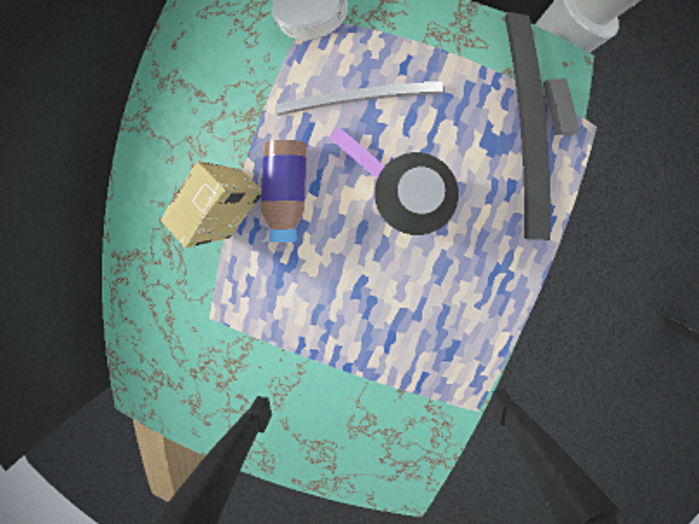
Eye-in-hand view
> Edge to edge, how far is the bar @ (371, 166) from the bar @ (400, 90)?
3.1cm
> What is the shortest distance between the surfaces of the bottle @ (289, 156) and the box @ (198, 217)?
0.8cm
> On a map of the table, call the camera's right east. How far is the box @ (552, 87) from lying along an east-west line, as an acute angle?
77 degrees
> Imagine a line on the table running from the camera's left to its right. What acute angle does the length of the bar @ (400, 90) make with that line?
7 degrees
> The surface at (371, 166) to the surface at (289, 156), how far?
8.4cm
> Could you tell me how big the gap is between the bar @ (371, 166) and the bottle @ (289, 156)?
2.3cm
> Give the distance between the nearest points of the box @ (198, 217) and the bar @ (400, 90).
7.6cm
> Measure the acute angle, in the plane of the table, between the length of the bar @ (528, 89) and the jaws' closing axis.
88 degrees
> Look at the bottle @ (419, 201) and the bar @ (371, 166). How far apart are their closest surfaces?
0.7cm
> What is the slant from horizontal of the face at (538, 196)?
0 degrees
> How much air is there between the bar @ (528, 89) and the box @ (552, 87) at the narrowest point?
0.7cm
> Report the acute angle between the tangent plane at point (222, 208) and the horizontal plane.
89 degrees
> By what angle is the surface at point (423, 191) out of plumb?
90 degrees
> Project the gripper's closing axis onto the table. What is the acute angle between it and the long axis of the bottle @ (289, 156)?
86 degrees
